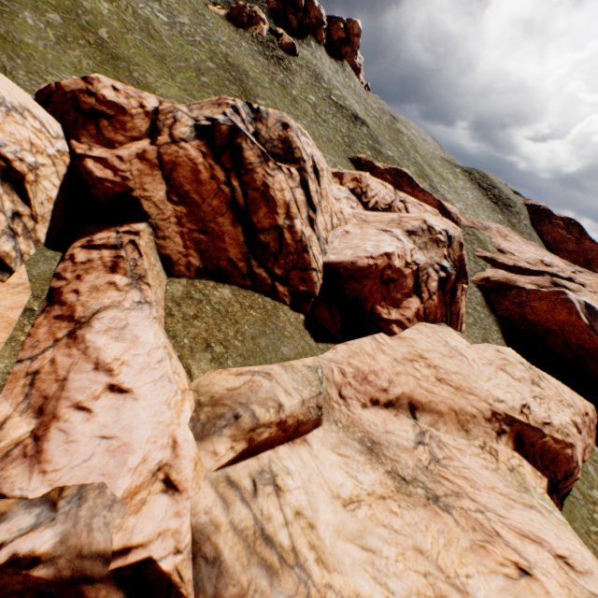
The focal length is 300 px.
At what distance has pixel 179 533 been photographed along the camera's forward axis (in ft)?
24.8

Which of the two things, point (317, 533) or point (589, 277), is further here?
point (589, 277)

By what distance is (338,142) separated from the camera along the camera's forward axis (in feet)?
136

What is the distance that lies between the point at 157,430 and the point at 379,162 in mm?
45942

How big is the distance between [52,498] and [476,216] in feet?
196

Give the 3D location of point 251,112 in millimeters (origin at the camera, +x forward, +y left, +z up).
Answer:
(18656, 2944, 11631)

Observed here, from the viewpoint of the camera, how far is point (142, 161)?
1438 centimetres

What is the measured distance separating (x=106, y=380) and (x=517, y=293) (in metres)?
36.7

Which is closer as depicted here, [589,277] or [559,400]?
[559,400]

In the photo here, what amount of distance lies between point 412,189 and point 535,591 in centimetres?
3945

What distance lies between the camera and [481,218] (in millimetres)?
52938

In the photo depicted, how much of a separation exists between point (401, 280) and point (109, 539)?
18.5 meters

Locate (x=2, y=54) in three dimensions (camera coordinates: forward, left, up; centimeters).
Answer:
(1788, 1774, 1461)

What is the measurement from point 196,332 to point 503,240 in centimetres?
5189

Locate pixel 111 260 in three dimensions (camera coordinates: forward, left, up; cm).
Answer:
(1273, 798, 165)

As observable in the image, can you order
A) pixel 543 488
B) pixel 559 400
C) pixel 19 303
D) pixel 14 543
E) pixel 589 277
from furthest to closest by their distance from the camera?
pixel 589 277 → pixel 559 400 → pixel 543 488 → pixel 19 303 → pixel 14 543

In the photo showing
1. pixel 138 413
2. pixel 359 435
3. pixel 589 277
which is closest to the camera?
pixel 138 413

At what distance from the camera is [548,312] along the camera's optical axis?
29141 mm

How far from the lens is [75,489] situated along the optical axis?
291 inches

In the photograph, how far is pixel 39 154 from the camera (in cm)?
1231

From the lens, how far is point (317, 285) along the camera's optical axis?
18172 mm

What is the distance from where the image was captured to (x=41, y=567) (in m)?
6.20

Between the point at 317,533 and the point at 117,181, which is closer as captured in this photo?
the point at 317,533
